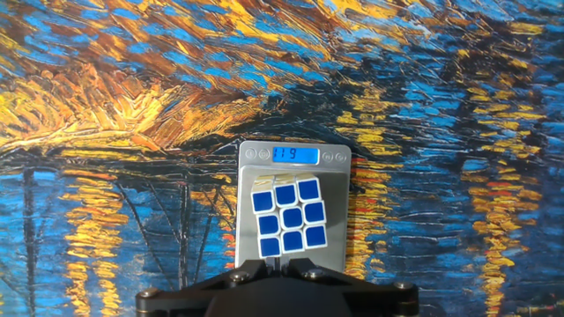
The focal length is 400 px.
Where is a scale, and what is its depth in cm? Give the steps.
Pixel: (280, 161)
Opposite edges: (238, 203), (347, 208)
Apparent size = √((347 - 238)² + (208 - 203)²) = 109 px
Real size ≈ 10.3 cm
Depth = focal length · real size / apparent size = 400 · 10.3 / 109 = 37.8 cm
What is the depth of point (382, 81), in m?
0.378
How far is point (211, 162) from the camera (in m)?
0.378
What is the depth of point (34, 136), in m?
0.368
